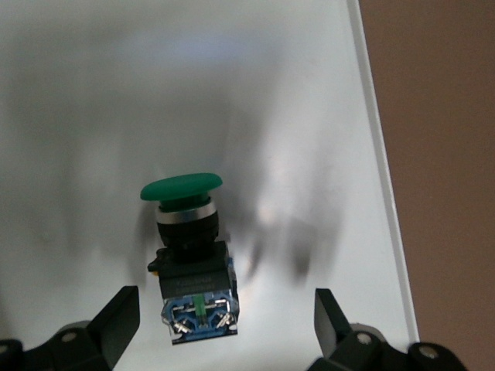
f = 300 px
How much must you move, and which ways, to put your fingers on the shallow white tray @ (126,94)? Measure in centimetres. 5.6 centimetres left, then 10.9 centimetres up, then 1.1 centimetres forward.
